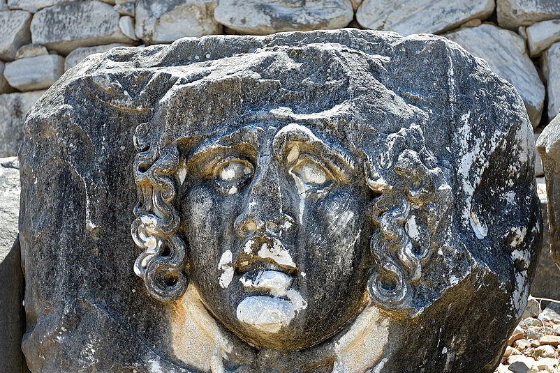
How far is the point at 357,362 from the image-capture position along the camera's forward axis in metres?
1.94

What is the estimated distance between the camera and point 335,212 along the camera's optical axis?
187 cm

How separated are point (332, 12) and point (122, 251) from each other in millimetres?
3490

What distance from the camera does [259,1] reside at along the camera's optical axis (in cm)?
526

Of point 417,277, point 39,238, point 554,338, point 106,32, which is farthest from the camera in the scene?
point 106,32

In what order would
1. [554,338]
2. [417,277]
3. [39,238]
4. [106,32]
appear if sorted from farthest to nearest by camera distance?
[106,32], [554,338], [39,238], [417,277]

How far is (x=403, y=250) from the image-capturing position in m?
1.84

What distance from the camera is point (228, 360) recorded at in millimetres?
2027

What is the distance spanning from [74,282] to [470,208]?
3.86 feet

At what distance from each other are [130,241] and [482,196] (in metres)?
1.04

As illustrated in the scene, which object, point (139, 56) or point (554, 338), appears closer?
point (139, 56)

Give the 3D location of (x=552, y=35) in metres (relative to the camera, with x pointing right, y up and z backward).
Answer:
(1.86, 1.03, -4.91)

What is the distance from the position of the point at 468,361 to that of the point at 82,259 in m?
1.18

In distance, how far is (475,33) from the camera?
16.4ft

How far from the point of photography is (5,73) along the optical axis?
5.93 metres

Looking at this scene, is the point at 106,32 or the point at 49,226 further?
the point at 106,32

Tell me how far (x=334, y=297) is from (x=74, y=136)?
93cm

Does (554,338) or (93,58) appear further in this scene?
(554,338)

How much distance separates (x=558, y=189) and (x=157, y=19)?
3.90 meters

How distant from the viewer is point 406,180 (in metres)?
1.87

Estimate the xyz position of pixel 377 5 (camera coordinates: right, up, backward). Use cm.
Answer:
(71, 131, -521)

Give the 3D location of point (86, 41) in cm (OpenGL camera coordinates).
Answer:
(-154, 115, -570)

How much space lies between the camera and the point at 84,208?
214 centimetres
